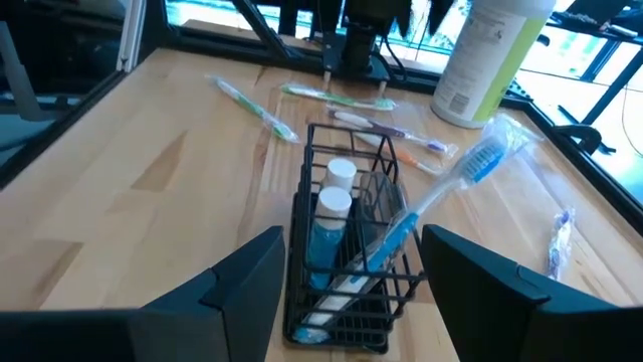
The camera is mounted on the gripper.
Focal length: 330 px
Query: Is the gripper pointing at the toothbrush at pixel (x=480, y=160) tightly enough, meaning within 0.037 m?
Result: no
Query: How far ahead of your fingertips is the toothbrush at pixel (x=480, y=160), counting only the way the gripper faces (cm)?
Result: 6.9 cm
